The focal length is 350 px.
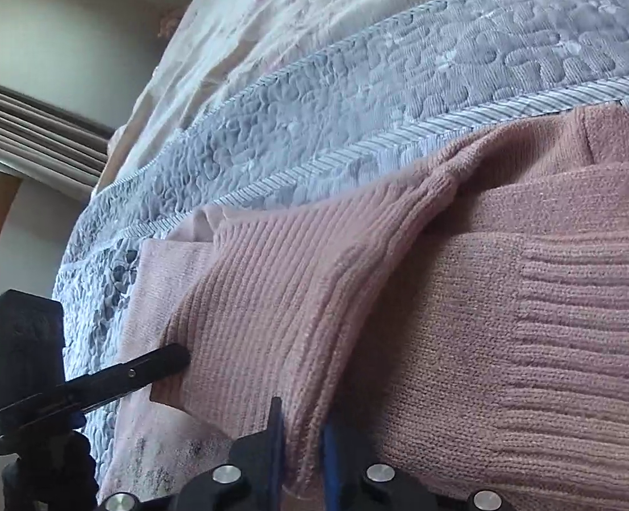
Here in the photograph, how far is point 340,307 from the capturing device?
0.142 metres

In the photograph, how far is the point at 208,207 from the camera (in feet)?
1.101

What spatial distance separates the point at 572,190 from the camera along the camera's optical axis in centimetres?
11.3

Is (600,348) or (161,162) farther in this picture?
(161,162)

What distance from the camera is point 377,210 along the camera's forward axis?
174mm

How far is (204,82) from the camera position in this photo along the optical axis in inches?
19.41

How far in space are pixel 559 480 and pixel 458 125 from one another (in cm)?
19.0

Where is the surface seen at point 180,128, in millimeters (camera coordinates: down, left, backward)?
(-204, 202, -491)

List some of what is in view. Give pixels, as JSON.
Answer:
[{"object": "ribbed cuff", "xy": [602, 340]}]

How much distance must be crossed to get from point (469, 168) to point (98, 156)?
1.478m

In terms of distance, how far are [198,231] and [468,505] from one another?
0.323 m

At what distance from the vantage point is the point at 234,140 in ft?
1.250

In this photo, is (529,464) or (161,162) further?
(161,162)

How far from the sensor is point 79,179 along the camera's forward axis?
1.139 meters

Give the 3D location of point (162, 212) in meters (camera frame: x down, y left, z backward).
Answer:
(-0.062, 0.199, -0.429)

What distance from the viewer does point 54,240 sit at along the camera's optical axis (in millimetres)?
1157

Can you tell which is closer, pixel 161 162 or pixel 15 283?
pixel 161 162

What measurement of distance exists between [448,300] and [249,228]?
15.0cm
